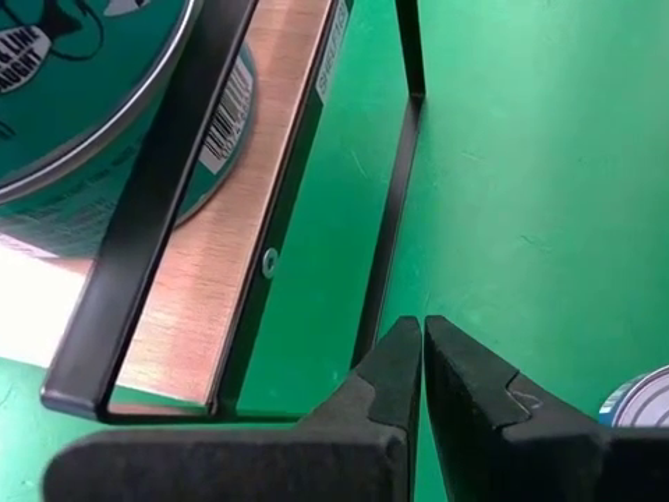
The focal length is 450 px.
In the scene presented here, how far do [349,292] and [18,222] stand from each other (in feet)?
0.56

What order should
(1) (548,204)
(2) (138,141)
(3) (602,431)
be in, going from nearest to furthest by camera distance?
(3) (602,431) → (2) (138,141) → (1) (548,204)

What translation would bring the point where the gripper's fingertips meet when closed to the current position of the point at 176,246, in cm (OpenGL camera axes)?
(-5.9, 2.1, -0.4)

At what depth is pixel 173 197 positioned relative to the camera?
7.6 cm

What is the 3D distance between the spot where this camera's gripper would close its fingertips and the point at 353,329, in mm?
134

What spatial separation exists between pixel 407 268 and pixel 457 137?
0.09 m

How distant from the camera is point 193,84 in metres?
0.08

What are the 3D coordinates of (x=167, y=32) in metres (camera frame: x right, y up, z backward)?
(-0.030, 0.039, -0.084)

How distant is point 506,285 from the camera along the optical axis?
0.23m

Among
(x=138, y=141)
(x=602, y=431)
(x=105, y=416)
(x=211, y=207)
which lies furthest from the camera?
(x=211, y=207)

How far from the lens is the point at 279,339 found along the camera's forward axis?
248 mm

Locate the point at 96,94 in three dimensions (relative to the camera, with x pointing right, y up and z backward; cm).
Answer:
(-4.0, 2.7, -8.0)

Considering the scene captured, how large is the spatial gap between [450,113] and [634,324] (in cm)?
15.6

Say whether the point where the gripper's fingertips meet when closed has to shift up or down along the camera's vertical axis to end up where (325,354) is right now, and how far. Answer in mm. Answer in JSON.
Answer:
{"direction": "down", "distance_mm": 35}

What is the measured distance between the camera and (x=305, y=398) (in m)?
0.23

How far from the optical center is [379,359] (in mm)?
79

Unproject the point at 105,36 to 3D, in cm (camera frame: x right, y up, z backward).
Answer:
(-3.7, 3.5, -7.7)

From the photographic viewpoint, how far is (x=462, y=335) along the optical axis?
0.09 meters

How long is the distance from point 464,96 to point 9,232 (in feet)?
0.81

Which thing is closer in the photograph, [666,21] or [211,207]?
[211,207]

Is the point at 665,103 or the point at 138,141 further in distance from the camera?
the point at 665,103

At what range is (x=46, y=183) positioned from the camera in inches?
3.40

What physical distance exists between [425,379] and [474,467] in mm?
28

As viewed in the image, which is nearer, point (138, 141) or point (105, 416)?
point (105, 416)

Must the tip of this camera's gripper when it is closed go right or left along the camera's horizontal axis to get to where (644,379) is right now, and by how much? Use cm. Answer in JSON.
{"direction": "right", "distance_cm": 10.6}

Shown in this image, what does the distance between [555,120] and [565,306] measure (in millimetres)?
111

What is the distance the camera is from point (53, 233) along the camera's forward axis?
10.1cm
